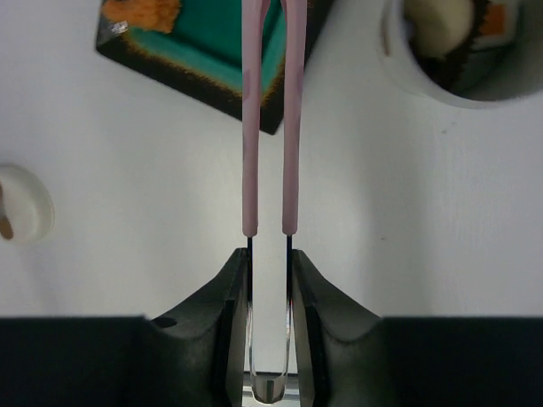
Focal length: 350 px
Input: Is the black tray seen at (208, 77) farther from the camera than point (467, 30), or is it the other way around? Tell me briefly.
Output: My answer is the black tray seen at (208, 77).
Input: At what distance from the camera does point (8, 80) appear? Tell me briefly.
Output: Looks like 16.3 in.
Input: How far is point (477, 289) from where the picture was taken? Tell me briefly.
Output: It's roughly 14.4 in from the lens.
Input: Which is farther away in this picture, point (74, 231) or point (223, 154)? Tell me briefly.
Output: Point (74, 231), by depth.
